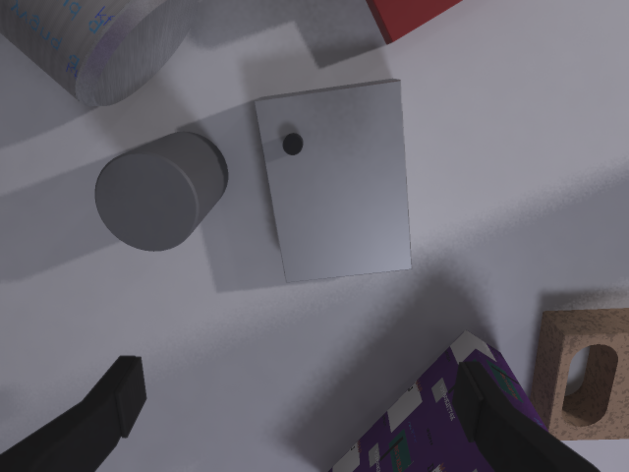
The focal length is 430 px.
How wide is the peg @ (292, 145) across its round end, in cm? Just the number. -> 0.9
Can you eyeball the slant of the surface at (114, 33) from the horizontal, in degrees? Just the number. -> 46
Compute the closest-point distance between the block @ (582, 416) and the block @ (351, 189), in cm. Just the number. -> 9.0
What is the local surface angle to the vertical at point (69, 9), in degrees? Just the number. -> 89
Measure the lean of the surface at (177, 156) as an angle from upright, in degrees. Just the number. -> 0
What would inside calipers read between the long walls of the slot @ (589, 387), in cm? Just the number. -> 2.5
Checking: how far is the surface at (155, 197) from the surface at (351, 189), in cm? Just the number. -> 8.5
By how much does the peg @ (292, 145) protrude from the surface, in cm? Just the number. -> 0.7
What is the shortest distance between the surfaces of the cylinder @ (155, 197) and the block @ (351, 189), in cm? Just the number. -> 2.3
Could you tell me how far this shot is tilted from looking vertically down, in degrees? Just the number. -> 21
